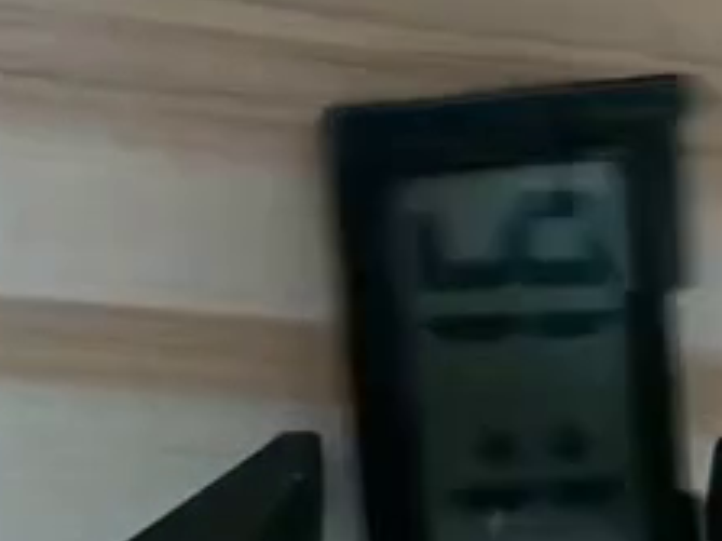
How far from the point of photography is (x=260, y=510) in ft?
0.281

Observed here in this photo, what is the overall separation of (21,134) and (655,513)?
0.076m

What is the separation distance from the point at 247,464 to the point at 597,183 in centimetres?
4.5

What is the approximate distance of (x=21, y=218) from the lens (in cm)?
10.6

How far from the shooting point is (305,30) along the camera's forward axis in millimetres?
107

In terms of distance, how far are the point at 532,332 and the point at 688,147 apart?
0.026 meters

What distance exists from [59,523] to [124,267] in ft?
0.088

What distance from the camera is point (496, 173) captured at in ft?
0.350

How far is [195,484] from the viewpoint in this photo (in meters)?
0.109

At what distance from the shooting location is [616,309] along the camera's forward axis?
0.109 metres

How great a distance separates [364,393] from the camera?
108 millimetres

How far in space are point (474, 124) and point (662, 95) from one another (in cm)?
2.0

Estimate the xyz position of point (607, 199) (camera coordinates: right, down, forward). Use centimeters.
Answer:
(2.6, -0.7, 10.8)

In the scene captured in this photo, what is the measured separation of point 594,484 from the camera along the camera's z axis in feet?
0.359

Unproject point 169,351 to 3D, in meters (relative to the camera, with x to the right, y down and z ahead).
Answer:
(-0.019, 0.008, 0.108)

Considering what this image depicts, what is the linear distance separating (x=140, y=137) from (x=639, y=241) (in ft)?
0.170

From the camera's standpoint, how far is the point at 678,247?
0.111 metres

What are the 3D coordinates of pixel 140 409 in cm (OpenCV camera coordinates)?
(-2.2, 1.4, 10.8)
